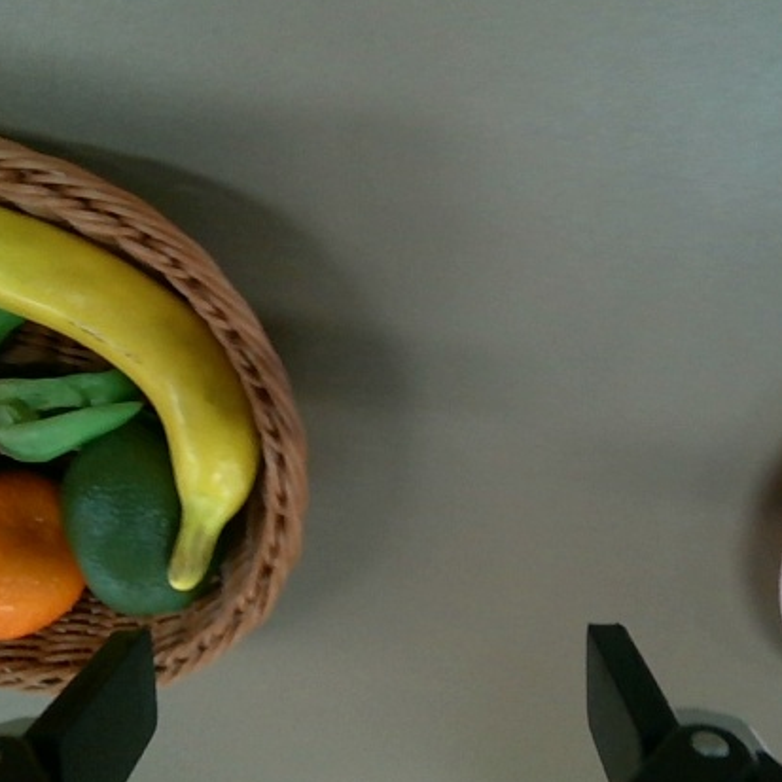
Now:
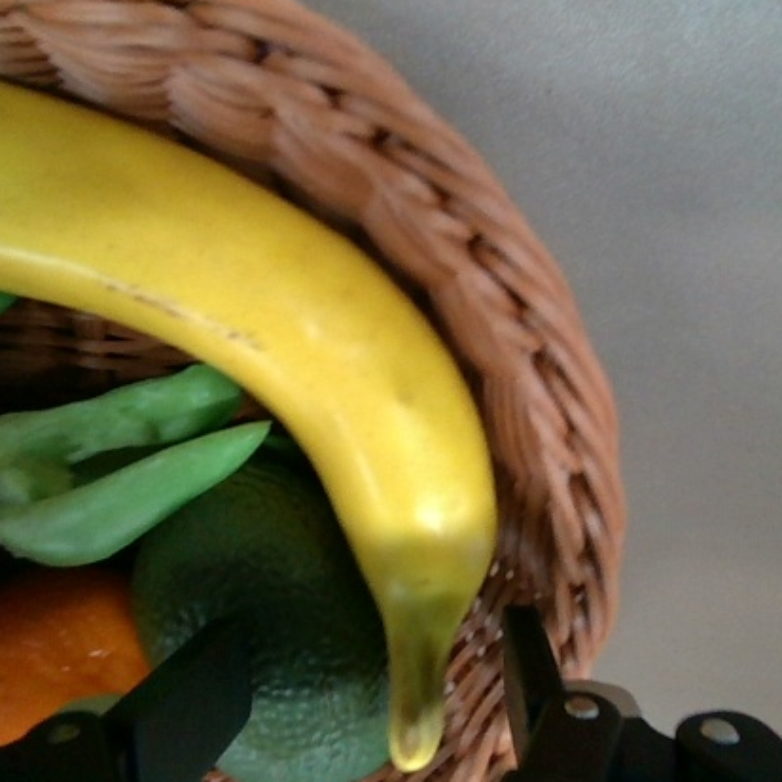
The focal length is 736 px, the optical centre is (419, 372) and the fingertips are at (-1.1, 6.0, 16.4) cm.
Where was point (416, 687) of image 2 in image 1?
[189, 546]
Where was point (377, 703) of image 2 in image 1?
[175, 557]
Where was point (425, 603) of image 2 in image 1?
[205, 506]
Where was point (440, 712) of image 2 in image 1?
[200, 562]
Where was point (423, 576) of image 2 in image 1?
[206, 492]
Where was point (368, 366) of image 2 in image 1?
[193, 380]
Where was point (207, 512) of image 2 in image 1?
[104, 445]
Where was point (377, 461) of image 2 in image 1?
[193, 429]
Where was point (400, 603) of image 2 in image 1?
[192, 504]
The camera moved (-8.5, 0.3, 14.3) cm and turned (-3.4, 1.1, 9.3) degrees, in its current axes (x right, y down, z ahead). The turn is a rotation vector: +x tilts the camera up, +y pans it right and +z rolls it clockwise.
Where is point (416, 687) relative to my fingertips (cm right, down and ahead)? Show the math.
Match in image 1: (189, 546)
Lens distortion: small
Corrected for the turn = (189, 546) rotated by (3.4, -1.1, -9.3) degrees = (204, 537)
Disparity in x = 204 − 416 = -212 px
Pixels from centre = 204 − 419 = -215 px
Depth = (focal length × move right − pixels from centre × move ahead) / disparity = (736 × (-8.5) − (-215) × 14.3) / (-212) = (-6256 − (-3074.5)) / (-212) = -3181.5 / (-212) = 15.0 cm
Right of the camera = (x − centre x) × depth / focal length = (416 − 419) × 15.0 / 736 = -0.1 cm
Down from the camera = (y − centre y) × depth / focal length = (687 − 372) × 15.0 / 736 = 6.4 cm
Offset = (right, down, depth) − fingertips = (-0.1, 6.4, 15.0) − (-1.1, 6.0, 16.4) = (1.0, 0.4, -1.4) cm
Would closing now pinch that exact spot? yes
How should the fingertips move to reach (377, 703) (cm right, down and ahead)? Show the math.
Match in image 1: (175, 557)
Lens distortion: small
Corrected for the turn = (175, 557) rotated by (3.4, -1.1, -9.3) degrees = (192, 550)
Disparity in x = 192 − 377 = -185 px
Pixels from centre = 192 − 419 = -227 px
Depth = (focal length × move right − pixels from centre × move ahead) / disparity = (736 × (-8.5) − (-227) × 14.3) / (-185) = (-6256 − (-3246.1)) / (-185) = -3009.9 / (-185) = 16.3 cm
Right of the camera = (x − centre x) × depth / focal length = (377 − 419) × 16.3 / 736 = -0.9 cm
Down from the camera = (y − centre y) × depth / focal length = (703 − 372) × 16.3 / 736 = 7.3 cm
Offset = (right, down, depth) − fingertips = (-0.9, 7.3, 16.3) − (-1.1, 6.0, 16.4) = (0.2, 1.3, -0.1) cm
Would closing now pinch that exact spot? maybe
